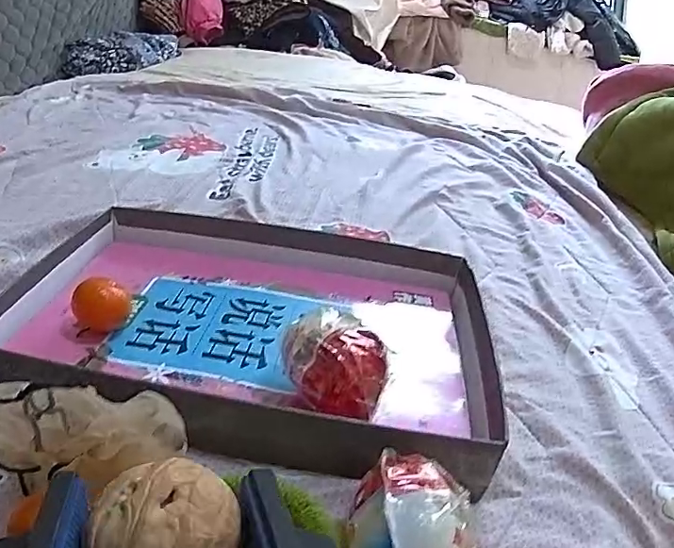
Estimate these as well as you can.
Query: What's the camera depth reading for the half-wrapped capsule toy located at (419,529)? Use centimetres.
Result: 19.4 cm
Query: How far into the scene is the walnut located at (164,534), counting from the camera? Use centimetres.
Result: 9.2 cm
Query: Looking at this photo, is the point at (563,73) or the beige cloth pouch located at (79,425) farther from where the picture was taken?
Result: the point at (563,73)
